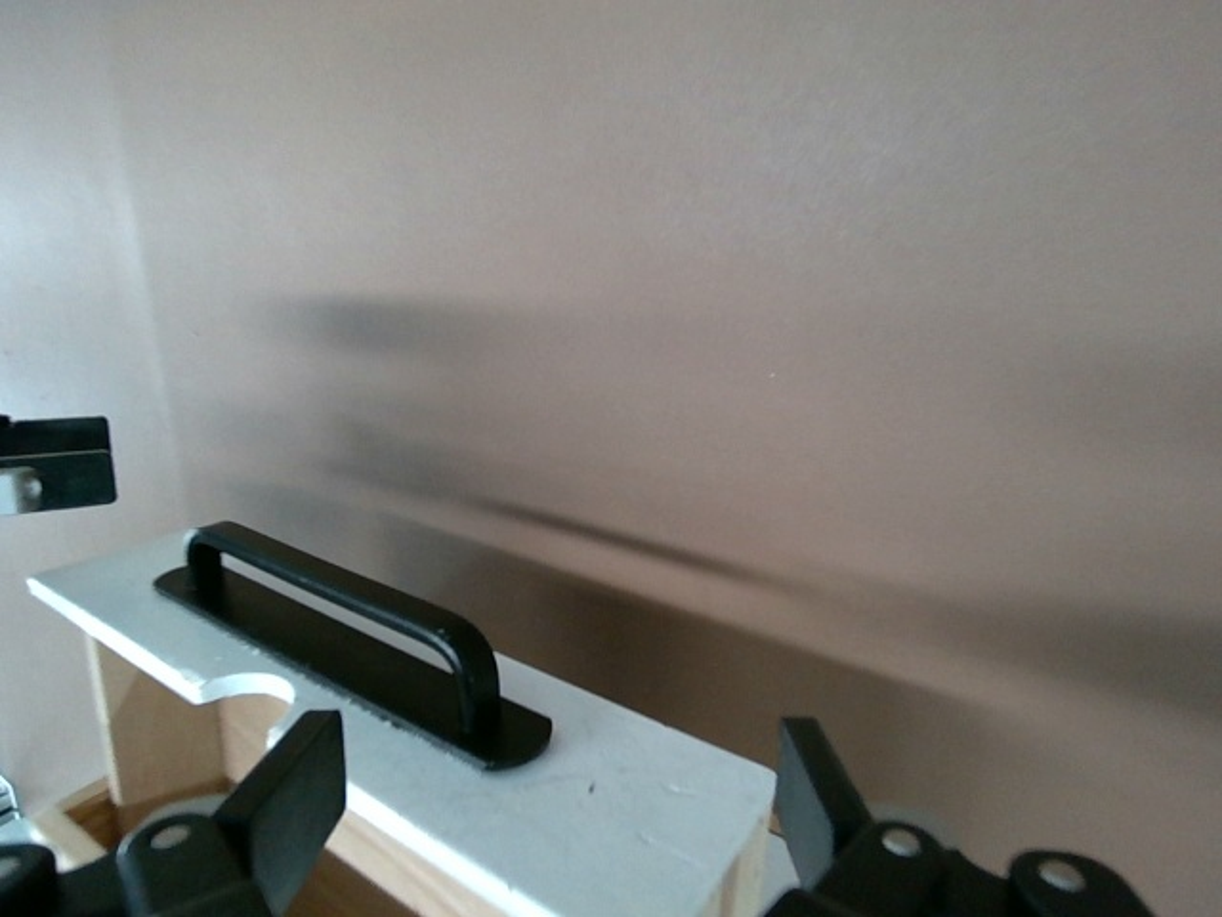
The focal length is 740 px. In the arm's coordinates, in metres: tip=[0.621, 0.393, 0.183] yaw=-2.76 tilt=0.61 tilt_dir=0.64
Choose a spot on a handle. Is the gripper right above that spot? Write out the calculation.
Handle: at (440, 629)
Going straight down, the gripper lands at: (822, 512)
Gap right in the picture ≈ -0.066 m
Gap up in the picture ≈ -0.005 m
Picture right, in the arm's axes = (cos(yaw), sin(yaw)) = (cos(-2.76), sin(-2.76)) = (-0.928, -0.372)
Picture up, in the arm's axes = (-sin(yaw), cos(yaw)) = (0.372, -0.928)
Move = gap right × picture right + gap up × picture up = -0.066 × (-0.928, -0.372) + (-0.005) × (0.372, -0.928) = (0.059, 0.029) m
Goal = tip + move = (0.621, 0.393) + (0.059, 0.029) = (0.680, 0.422) m
Distance to move = √(0.059² + 0.029²) = 0.066 m
Lined up (within 0.02 m)? 0.066 ≥ 0.02, so no
